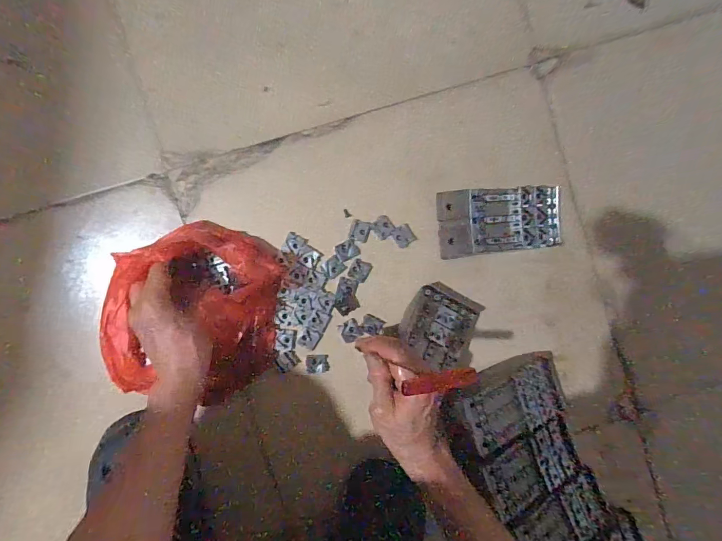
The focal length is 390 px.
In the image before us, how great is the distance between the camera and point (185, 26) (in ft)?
1.550

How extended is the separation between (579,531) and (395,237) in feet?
1.461

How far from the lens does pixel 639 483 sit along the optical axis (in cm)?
55.1

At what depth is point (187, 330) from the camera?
39.9 centimetres

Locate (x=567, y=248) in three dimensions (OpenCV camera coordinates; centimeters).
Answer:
(28.6, -3.0, 53.8)

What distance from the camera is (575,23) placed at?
533 millimetres

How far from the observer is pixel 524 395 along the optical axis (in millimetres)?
486

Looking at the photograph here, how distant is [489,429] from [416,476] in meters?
0.126

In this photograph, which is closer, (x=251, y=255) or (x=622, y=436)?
(x=251, y=255)

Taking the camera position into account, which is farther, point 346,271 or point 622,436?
point 622,436

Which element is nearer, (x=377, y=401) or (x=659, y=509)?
(x=377, y=401)

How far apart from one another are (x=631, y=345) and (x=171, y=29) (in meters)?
0.714

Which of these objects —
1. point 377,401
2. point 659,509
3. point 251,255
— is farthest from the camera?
point 659,509

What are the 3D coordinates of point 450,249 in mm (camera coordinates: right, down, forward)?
(113, -26, 490)

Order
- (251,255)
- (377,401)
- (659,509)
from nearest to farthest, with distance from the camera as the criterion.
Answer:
1. (377,401)
2. (251,255)
3. (659,509)

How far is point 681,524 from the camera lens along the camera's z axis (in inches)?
19.87

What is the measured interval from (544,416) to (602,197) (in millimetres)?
291

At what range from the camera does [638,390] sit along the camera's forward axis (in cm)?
51.4

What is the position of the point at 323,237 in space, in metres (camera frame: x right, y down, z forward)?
(-0.048, -0.042, 0.497)

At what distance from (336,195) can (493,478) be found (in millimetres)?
400

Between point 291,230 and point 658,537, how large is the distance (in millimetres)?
667

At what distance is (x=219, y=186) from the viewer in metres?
0.487

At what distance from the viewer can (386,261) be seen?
1.661 ft
